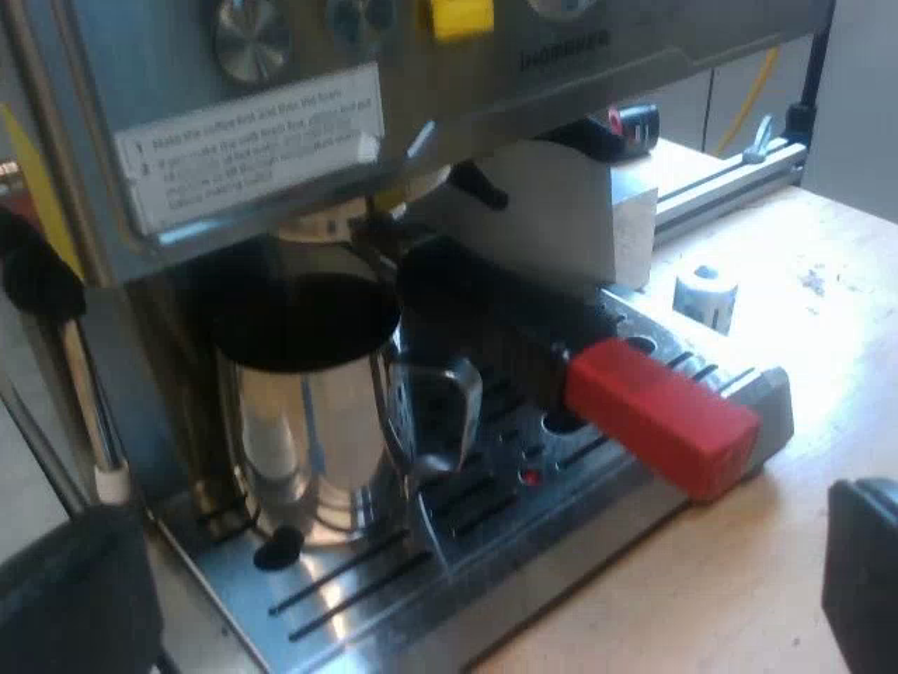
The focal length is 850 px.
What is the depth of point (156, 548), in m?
0.355
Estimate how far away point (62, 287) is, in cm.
29.0
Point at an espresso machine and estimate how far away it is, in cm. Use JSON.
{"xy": [232, 146], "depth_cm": 20.0}
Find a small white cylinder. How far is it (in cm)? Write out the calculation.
Pixel: (706, 294)
Edges: (676, 279), (734, 308)
Size in the image = √((734 - 676)² + (308 - 279)²) = 65 px
True size ≈ 4.1 cm
Distance = focal length × true size / size in the image = 850 × 4.1 / 65 = 53.6 cm
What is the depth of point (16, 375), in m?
0.442
